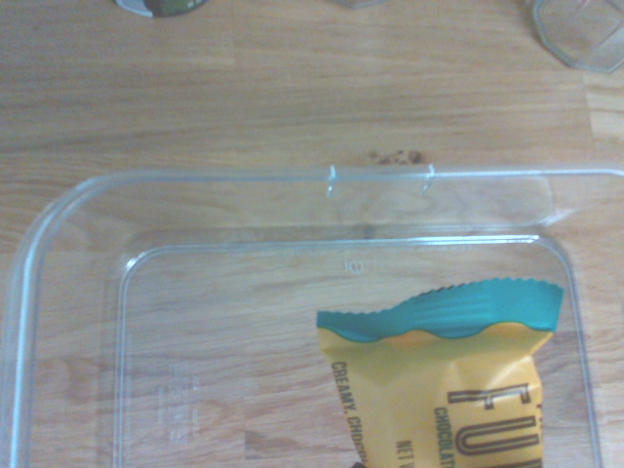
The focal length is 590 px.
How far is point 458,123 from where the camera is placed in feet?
1.078

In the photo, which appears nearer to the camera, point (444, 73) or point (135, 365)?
point (135, 365)

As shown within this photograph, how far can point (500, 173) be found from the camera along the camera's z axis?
0.246 meters

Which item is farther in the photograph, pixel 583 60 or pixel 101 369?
pixel 583 60

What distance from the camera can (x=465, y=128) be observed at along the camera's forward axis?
0.329 metres

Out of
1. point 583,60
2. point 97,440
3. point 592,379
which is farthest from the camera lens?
point 583,60

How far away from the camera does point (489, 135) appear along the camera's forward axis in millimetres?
330

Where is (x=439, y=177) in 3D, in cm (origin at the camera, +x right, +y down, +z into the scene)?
(5.3, -2.1, 24.7)

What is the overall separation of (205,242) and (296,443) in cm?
10.6

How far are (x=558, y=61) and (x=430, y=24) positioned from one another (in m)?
0.077

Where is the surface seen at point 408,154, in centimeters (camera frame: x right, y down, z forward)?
(5.1, -4.0, 32.1)

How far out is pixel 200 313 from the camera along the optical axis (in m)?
0.289

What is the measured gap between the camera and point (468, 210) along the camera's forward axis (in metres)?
0.319

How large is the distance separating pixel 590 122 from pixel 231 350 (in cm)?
23.7

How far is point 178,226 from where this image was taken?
29.7 centimetres

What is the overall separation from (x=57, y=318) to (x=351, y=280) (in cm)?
14.2

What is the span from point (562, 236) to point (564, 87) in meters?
0.088

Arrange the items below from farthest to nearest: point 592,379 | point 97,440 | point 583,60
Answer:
point 583,60
point 592,379
point 97,440

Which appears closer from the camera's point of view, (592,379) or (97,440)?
(97,440)

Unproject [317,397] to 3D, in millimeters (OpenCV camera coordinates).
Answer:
(2, 81, 286)

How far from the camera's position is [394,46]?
1.095 ft

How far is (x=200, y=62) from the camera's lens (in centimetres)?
31.7

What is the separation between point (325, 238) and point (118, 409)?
12.7 centimetres
